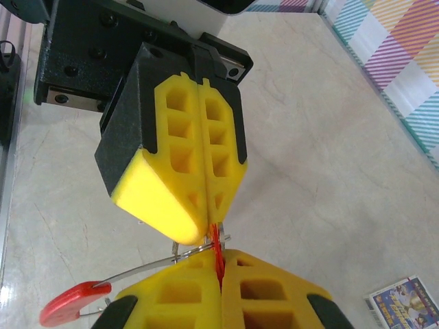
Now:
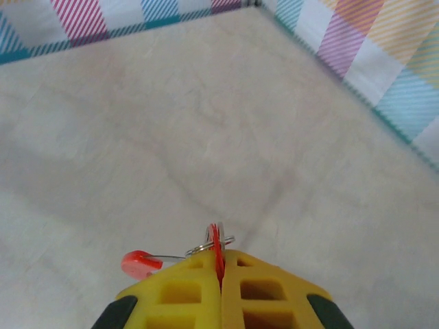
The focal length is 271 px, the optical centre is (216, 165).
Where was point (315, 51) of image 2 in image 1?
[363, 63]
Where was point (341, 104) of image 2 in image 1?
[378, 109]
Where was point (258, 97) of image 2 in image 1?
[313, 88]
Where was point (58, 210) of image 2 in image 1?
hidden
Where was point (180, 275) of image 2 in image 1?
on the gripper
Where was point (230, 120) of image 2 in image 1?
[289, 100]
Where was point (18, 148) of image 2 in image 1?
hidden
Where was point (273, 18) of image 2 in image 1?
[331, 27]
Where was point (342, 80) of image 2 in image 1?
[381, 92]
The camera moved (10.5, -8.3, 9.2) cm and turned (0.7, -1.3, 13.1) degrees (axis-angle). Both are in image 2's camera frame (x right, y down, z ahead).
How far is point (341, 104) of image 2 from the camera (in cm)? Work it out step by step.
In image 1: (378, 109)
Lens distortion: small
Without the rotation = (378, 109) rotated by (-0.7, 1.3, -13.1) degrees = (369, 75)
Disparity in y = 75 - 104 = -29 px
Pixels from centre = 75 - 165 = -90 px
Depth = (focal length * move down - pixels from centre * move ahead) / disparity = (271 * (-8.3) - (-90) * 9.2) / (-29) = (-2249.3 - (-828)) / (-29) = -1421.3 / (-29) = 49.0 cm
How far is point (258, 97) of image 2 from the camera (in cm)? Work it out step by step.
In image 1: (313, 88)
Lens distortion: small
Without the rotation = (313, 88) rotated by (-0.7, 1.3, -13.1) degrees = (300, 70)
Disparity in x = 300 - 258 = 42 px
Pixels from centre = 300 - 216 = 84 px
Depth = (focal length * move right - pixels from centre * move ahead) / disparity = (271 * 10.5 - 84 * 9.2) / 42 = (2845.5 - 772.8) / 42 = 2072.7 / 42 = 49.3 cm
